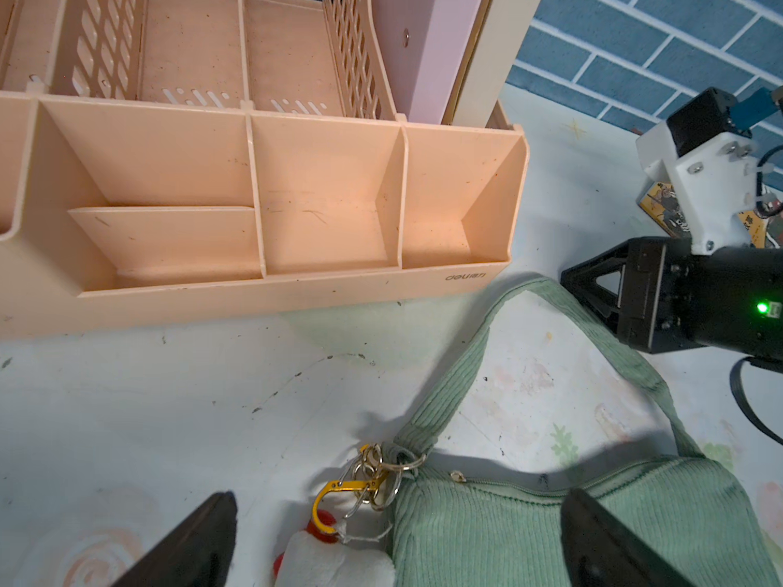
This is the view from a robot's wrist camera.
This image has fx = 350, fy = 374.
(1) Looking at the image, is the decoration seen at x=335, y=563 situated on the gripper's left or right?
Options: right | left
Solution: left
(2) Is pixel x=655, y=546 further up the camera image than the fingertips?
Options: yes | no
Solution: no
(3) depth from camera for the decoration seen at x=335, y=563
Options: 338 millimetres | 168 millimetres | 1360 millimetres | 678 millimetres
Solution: 168 millimetres
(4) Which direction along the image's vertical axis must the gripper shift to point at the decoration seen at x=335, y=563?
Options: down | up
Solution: down
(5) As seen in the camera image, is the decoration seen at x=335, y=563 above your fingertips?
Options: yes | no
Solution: no
